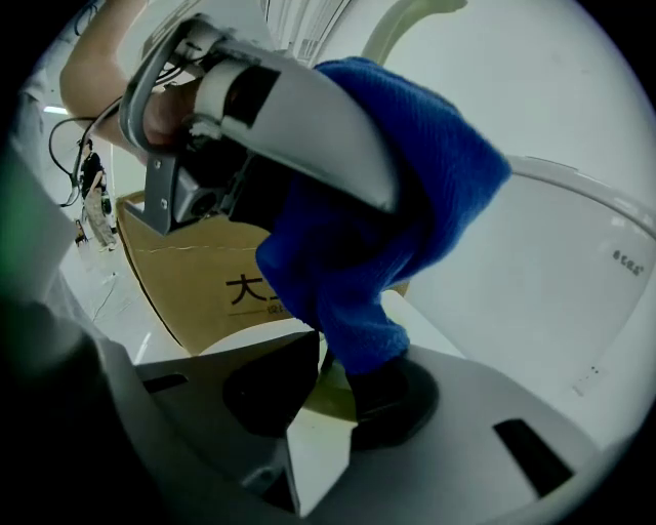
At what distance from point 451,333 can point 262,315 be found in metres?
0.409

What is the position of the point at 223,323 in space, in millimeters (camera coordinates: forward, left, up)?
(316, 257, -157)

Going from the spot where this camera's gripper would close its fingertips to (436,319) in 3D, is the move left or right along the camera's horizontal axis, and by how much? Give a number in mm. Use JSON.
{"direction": "right", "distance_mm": 220}

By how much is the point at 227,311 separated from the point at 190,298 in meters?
0.090

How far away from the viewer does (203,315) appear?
292 millimetres

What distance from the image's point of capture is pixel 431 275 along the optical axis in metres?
0.280

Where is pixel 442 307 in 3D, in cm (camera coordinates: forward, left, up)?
(25.2, -21.6, -9.3)

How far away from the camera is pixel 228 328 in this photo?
0.323 m

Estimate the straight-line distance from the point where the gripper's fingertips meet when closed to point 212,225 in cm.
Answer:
27.5

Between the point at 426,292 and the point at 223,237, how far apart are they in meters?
0.420

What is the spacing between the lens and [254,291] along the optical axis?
324 mm

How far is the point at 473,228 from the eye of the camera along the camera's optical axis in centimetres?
19.4

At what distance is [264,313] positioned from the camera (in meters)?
0.351

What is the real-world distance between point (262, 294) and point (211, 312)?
0.133 m

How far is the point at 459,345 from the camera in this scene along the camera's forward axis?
20.6cm

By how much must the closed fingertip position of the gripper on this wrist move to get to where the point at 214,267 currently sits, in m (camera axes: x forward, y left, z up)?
(0.165, 0.227, 0.036)

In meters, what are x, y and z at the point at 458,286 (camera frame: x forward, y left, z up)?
(0.222, -0.225, -0.048)

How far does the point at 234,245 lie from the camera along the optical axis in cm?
27.2

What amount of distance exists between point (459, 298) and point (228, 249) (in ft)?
1.437

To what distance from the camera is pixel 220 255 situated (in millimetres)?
269

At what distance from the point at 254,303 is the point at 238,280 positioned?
6.8cm
